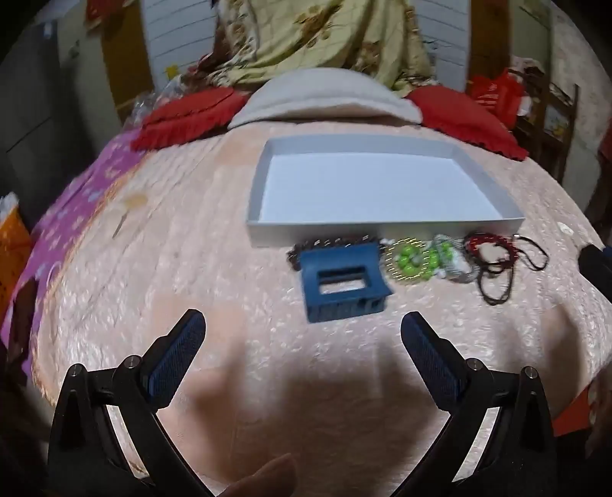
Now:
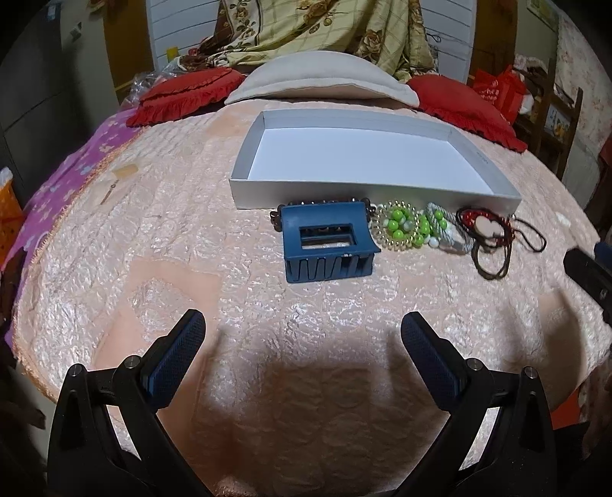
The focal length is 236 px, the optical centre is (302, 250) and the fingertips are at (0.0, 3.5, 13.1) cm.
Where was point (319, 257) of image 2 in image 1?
[338, 303]
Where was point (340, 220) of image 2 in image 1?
[355, 262]
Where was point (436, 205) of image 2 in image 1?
[443, 235]
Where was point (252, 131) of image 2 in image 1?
[262, 163]
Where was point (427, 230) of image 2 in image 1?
[435, 263]
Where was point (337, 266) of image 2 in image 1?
[354, 307]
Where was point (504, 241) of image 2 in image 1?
[507, 264]
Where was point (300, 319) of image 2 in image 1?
[322, 356]
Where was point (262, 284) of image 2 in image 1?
[284, 325]
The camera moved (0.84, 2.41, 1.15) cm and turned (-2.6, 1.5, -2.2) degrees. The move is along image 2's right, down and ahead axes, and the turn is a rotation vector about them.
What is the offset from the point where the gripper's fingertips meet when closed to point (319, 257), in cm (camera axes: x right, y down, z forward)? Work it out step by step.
Match in image 1: (338, 303)
Lens distortion: small
Corrected for the turn = (338, 303) rotated by (2.6, -1.5, 2.2) degrees = (330, 293)
Disparity in y = 293 − 257 = 36 px
Pixels from centre = 293 − 250 = 43 px
Depth = (focal length × move down − pixels from centre × move ahead) / disparity = (236 × 2.41 − 43 × 1.15) / 36 = (568.76 − 49.45) / 36 = 519.31 / 36 = 14.4 cm
Right of the camera = (x − centre x) × depth / focal length = (319 − 302) × 14.4 / 236 = 1.0 cm
Down from the camera = (y − centre y) × depth / focal length = (257 − 250) × 14.4 / 236 = 0.4 cm
From the fingertips = (right, down, depth) − fingertips = (1.0, 0.4, 14.4) − (0.0, 3.5, 13.1) = (1.0, -3.1, 1.3) cm
Would the fingertips close on that exact spot? no
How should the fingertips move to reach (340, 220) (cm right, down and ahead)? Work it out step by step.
Match in image 1: (355, 262)
Lens distortion: small
Corrected for the turn = (355, 262) rotated by (2.6, -1.5, 2.2) degrees = (348, 253)
Disparity in y = 253 − 220 = 33 px
Pixels from centre = 253 − 250 = 3 px
Depth = (focal length × move down − pixels from centre × move ahead) / disparity = (236 × 2.41 − 3 × 1.15) / 33 = (568.76 − 3.45) / 33 = 565.31 / 33 = 17.1 cm
Right of the camera = (x − centre x) × depth / focal length = (340 − 302) × 17.1 / 236 = 2.8 cm
Down from the camera = (y − centre y) × depth / focal length = (220 − 250) × 17.1 / 236 = -2.2 cm
From the fingertips = (right, down, depth) − fingertips = (2.8, -2.2, 17.1) − (0.0, 3.5, 13.1) = (2.8, -5.7, 4.0) cm
Would the fingertips close on that exact spot? no
